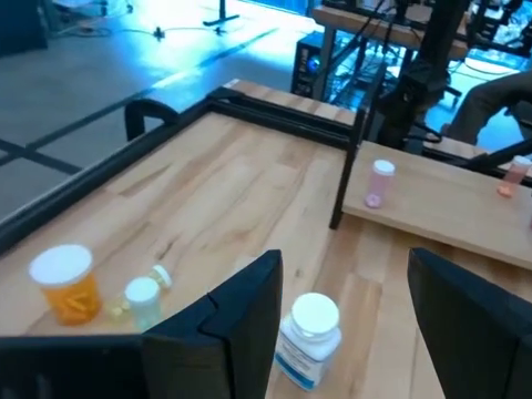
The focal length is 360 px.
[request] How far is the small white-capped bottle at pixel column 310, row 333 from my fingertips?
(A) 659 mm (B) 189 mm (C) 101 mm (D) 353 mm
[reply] B
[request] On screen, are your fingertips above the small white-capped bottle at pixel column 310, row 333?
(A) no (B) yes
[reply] B
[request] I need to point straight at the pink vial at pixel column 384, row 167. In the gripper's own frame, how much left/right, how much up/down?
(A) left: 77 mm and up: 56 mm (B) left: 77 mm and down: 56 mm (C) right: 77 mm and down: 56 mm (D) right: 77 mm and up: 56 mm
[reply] C
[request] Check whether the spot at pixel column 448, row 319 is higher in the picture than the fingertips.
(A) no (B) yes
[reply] A
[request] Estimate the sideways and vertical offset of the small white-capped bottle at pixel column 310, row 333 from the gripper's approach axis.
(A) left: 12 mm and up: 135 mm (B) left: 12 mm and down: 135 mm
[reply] B
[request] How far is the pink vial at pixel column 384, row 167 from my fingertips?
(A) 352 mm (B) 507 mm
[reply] A
